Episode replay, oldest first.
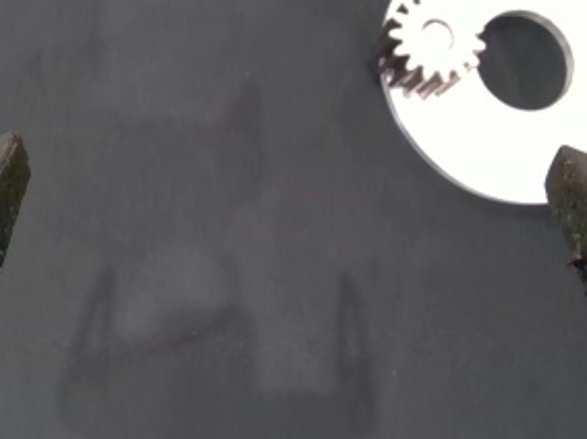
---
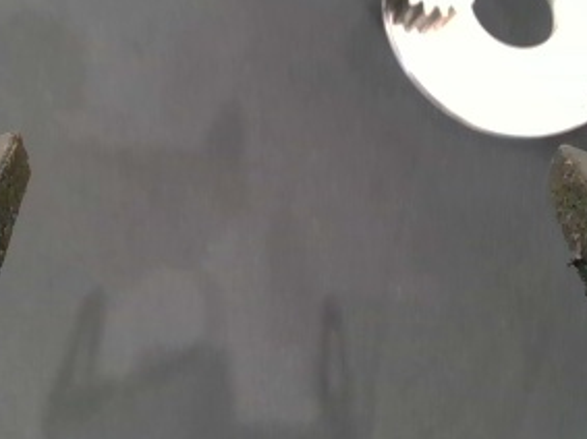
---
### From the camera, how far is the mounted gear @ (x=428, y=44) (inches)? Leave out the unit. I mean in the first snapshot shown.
11.6

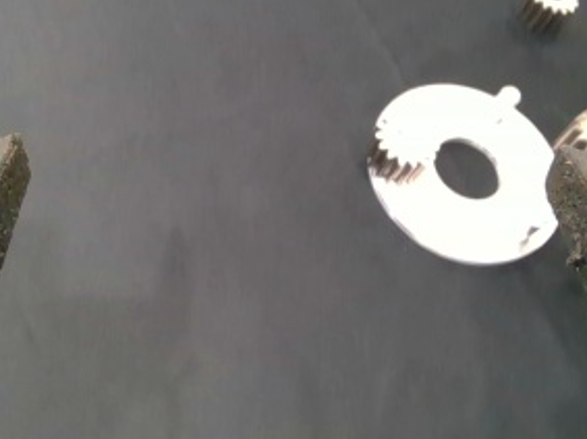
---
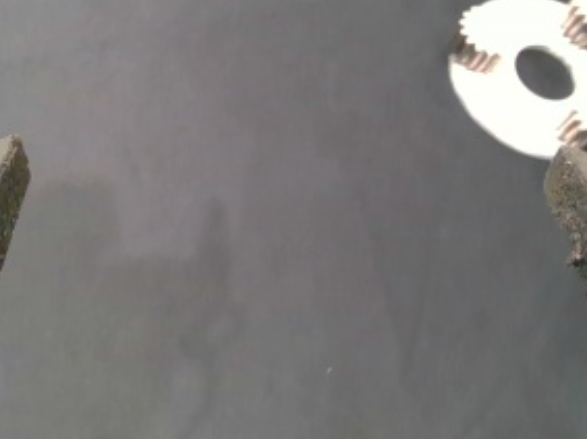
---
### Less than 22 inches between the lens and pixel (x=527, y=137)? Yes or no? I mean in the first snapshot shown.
Yes.

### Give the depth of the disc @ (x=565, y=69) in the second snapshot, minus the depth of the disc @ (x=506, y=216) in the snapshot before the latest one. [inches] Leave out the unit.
-4.4

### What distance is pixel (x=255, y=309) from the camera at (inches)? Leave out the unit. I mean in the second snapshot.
12.0

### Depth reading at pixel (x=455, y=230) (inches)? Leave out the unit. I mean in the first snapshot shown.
12.6

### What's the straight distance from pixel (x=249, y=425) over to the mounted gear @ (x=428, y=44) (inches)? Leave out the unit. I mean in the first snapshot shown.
7.1

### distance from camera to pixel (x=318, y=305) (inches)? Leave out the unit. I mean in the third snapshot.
16.2

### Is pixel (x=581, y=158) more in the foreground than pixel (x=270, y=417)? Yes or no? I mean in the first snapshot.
Yes.

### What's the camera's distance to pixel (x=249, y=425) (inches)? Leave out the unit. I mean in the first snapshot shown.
11.4

